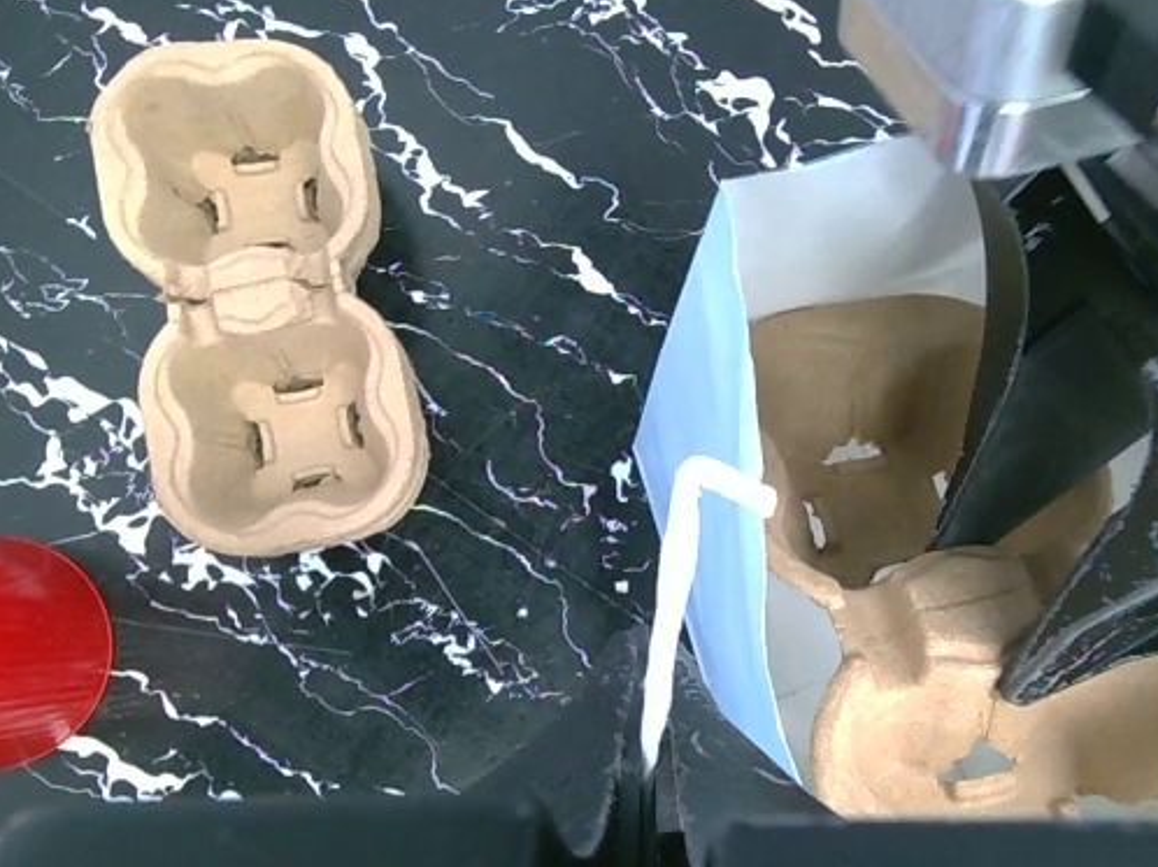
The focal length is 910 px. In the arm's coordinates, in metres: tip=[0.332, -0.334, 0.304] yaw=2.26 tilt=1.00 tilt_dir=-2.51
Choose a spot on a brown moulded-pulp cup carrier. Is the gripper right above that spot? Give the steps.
Brown moulded-pulp cup carrier: at (280, 400)
Going straight down, the gripper lands at: (609, 664)
Gap right in the picture ≈ -0.151 m
Gap up in the picture ≈ 0.117 m
Picture right, in the arm's axes = (cos(yaw), sin(yaw)) = (cos(2.26), sin(2.26)) = (-0.636, 0.772)
Picture up, in the arm's axes = (-sin(yaw), cos(yaw)) = (-0.772, -0.636)
Move = gap right · picture right + gap up · picture up = -0.151 · (-0.636, 0.772) + 0.117 · (-0.772, -0.636) = (0.006, -0.191) m
Goal = tip + move = (0.332, -0.334) + (0.006, -0.191) = (0.338, -0.525) m
Length of the move = √(0.006² + (-0.191)²) = 0.191 m
Lined up (within 0.02 m)? 0.191 ≥ 0.02, so no
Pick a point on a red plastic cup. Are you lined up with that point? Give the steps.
Red plastic cup: at (17, 626)
Going straight down, the gripper lands at: (609, 664)
Gap right in the picture ≈ -0.234 m
Gap up in the picture ≈ 0.013 m
Picture right, in the arm's axes = (cos(yaw), sin(yaw)) = (cos(2.26), sin(2.26)) = (-0.636, 0.772)
Picture up, in the arm's axes = (-sin(yaw), cos(yaw)) = (-0.772, -0.636)
Move = gap right · picture right + gap up · picture up = -0.234 · (-0.636, 0.772) + 0.013 · (-0.772, -0.636) = (0.139, -0.189) m
Goal = tip + move = (0.332, -0.334) + (0.139, -0.189) = (0.471, -0.523) m
Length of the move = √(0.139² + (-0.189)²) = 0.235 m
Lined up (within 0.02 m)? 0.235 ≥ 0.02, so no
